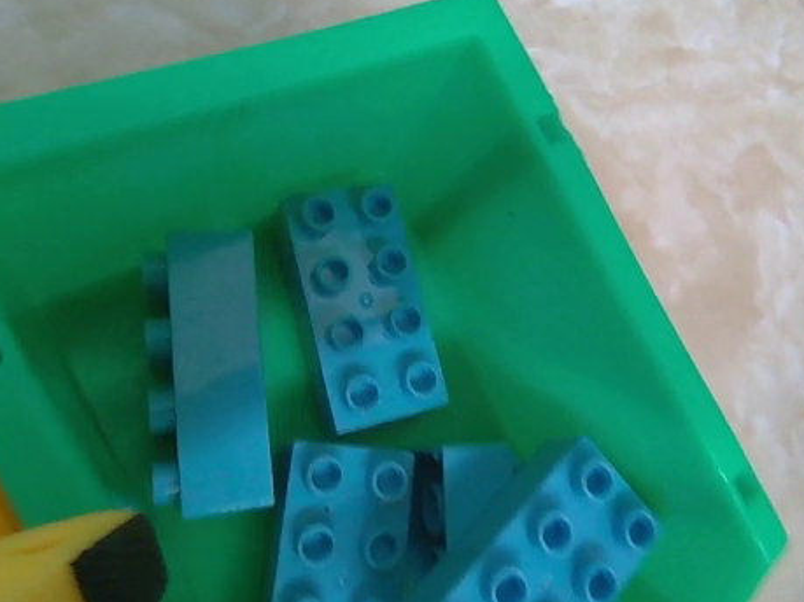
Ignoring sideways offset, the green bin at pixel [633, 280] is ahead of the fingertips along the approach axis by 6.7 cm.
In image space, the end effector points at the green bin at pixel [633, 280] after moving up.
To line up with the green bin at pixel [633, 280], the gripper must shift right.
